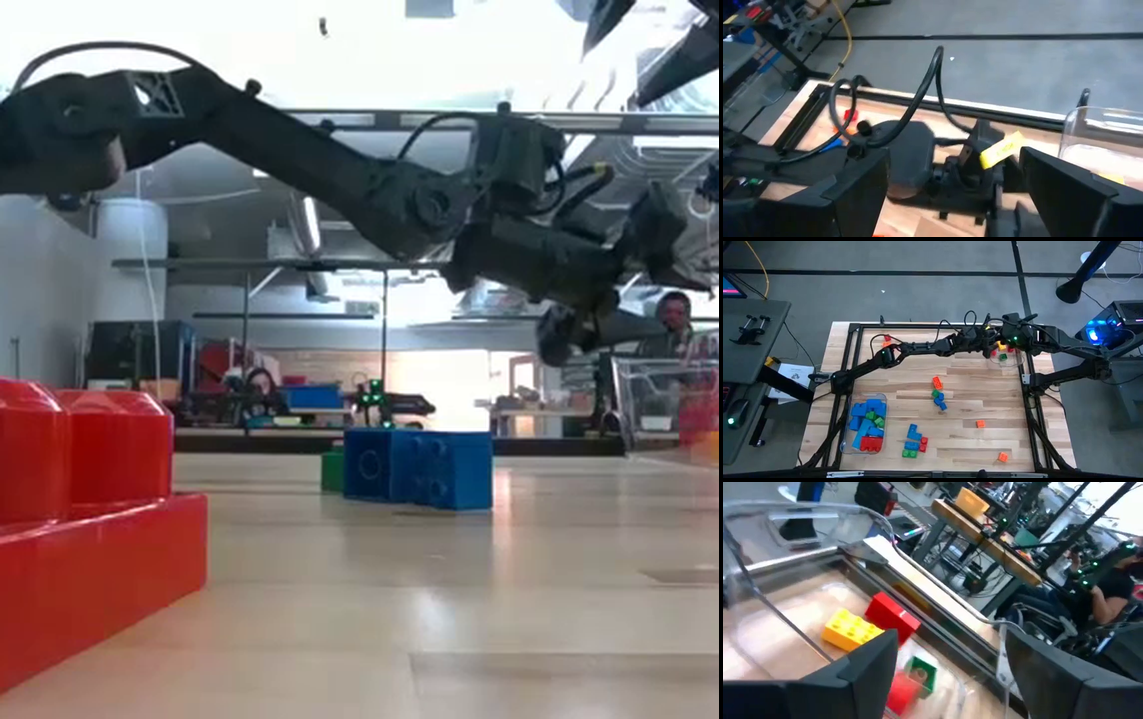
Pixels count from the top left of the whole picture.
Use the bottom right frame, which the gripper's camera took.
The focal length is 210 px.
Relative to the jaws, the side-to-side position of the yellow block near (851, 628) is 97 mm left.
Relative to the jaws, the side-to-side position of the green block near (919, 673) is 26 mm left.
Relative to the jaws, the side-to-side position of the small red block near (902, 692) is 42 mm left.
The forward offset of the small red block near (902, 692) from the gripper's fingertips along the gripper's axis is 68 mm.
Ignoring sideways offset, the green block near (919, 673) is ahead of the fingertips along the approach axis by 91 mm.
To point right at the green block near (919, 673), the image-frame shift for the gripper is down.
